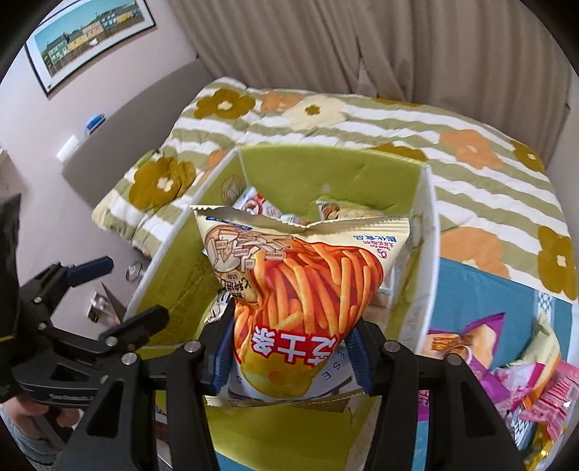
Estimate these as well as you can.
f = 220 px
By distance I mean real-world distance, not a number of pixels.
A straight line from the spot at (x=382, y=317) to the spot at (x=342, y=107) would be 35.5 inches long.
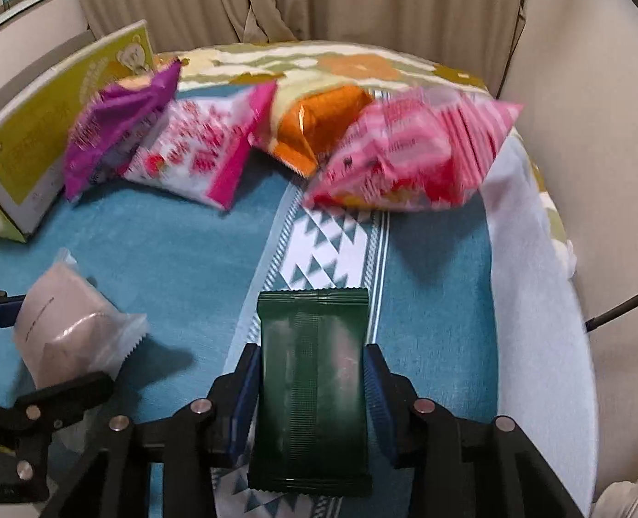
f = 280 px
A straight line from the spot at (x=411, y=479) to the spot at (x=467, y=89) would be 40.4 inches long.
